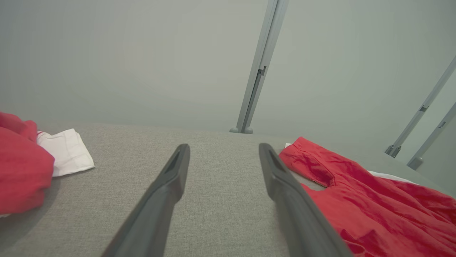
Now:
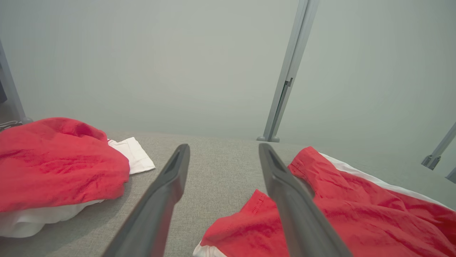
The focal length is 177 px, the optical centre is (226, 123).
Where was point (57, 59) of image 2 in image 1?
out of view
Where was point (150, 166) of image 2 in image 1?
[87, 165]
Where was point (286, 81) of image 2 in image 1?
[259, 69]
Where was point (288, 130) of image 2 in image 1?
[261, 121]
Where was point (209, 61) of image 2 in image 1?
[175, 43]
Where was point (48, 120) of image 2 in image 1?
out of view
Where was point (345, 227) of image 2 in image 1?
hidden
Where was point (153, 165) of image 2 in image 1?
[91, 164]
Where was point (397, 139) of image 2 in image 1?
[362, 130]
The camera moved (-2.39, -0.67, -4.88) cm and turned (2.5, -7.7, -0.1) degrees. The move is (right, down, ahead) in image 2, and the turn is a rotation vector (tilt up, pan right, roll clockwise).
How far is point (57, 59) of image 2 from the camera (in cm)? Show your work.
In image 1: out of view, so can't triangulate
Estimated depth ≈ 57.4 cm
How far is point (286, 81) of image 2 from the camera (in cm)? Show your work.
In image 1: (259, 69)
Lens distortion: small
Without the rotation = (259, 69) rotated by (-2.5, 7.7, 0.1) degrees = (284, 76)
Parallax in y = 76 - 81 = -5 px, too small to triangulate
Estimated depth ≈ 71.4 cm
